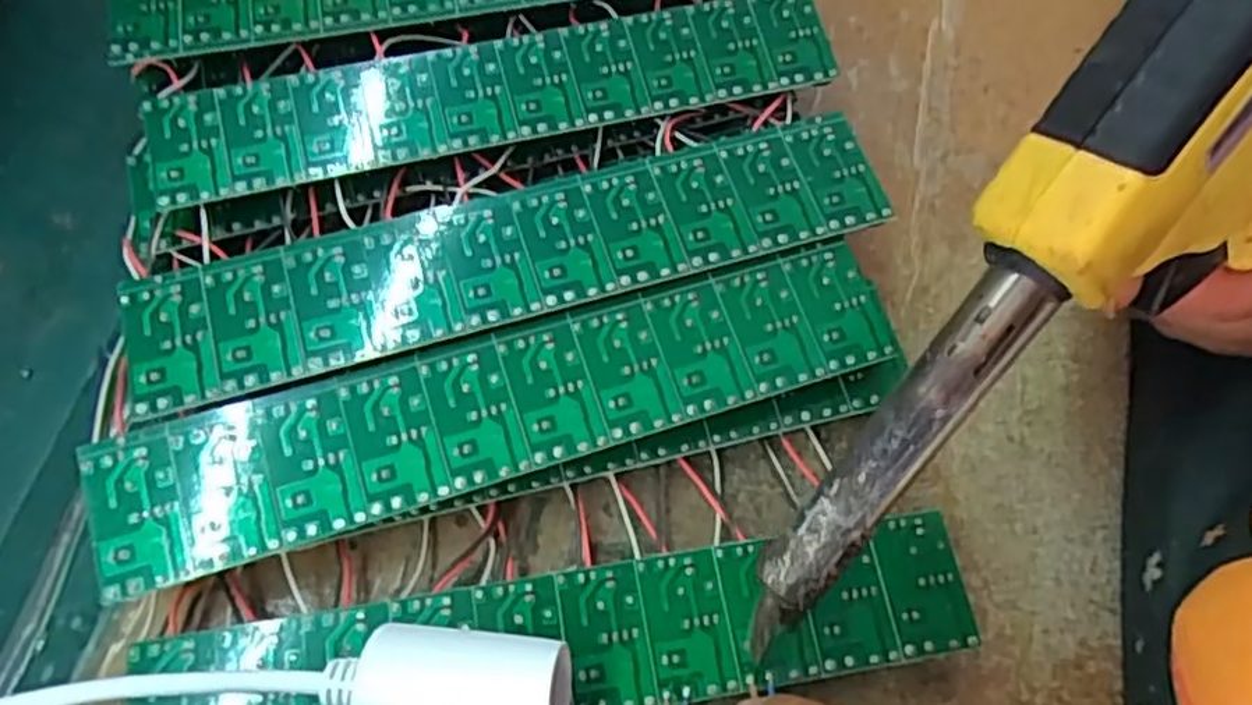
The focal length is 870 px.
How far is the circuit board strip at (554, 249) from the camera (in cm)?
23.3
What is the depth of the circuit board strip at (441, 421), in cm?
22.1
